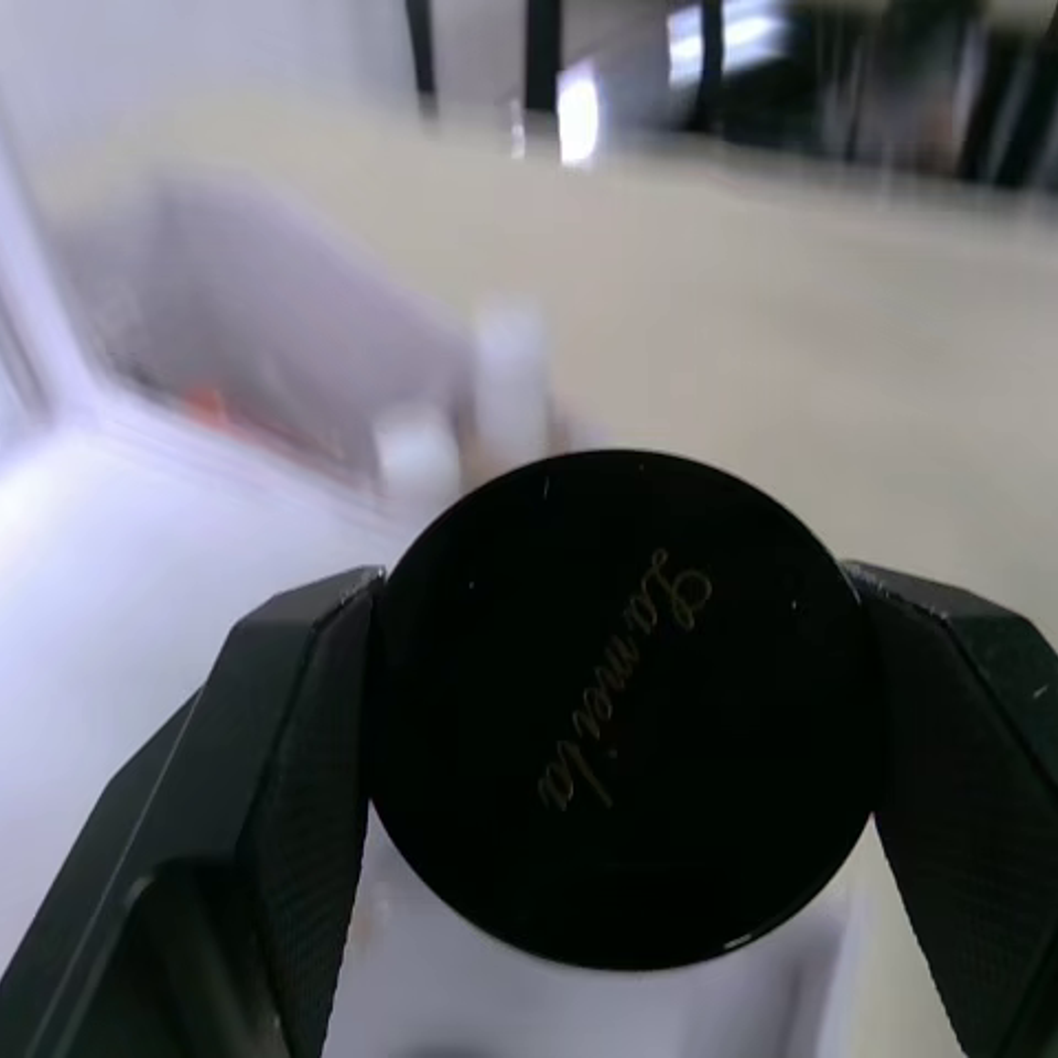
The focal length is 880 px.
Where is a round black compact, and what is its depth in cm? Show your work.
Position in the image: (624, 739)
Edge pixels: (625, 452), (625, 968)
Span in pixels = 968 - 452 = 516 px
Physical span ~ 4.8 cm
Depth = focal length * physical span / span in pixels = 880 * 4.8 / 516 = 8.2 cm
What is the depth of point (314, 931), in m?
0.07
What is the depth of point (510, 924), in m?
0.08
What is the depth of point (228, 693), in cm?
6.7
